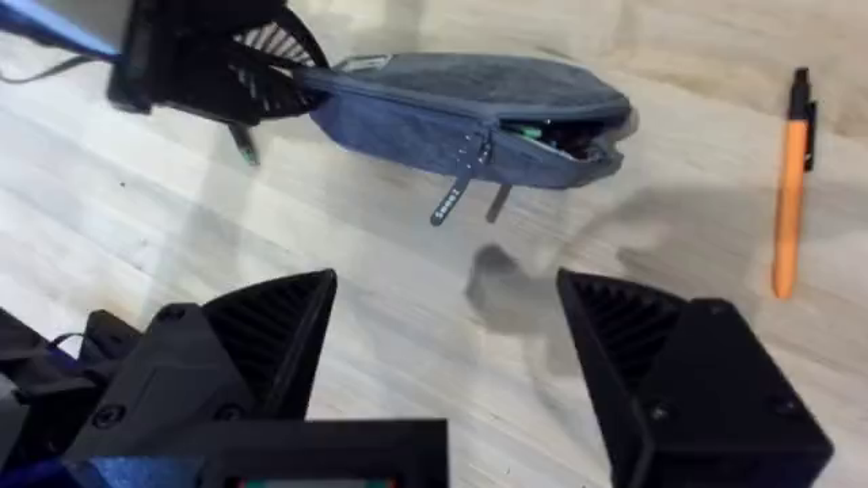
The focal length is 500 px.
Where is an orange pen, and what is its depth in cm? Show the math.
Location: (790, 183)
Edges: (782, 298), (806, 68)
Apparent span = sqrt((806 - 782)^2 + (298 - 68)^2) = 231 px
True span: about 14.3 cm
Depth = focal length * true span / apparent span = 500 * 14.3 / 231 = 31.0 cm
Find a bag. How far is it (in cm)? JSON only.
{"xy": [461, 114], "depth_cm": 29.2}
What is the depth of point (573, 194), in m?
0.36
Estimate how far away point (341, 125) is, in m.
0.36
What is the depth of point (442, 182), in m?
0.40
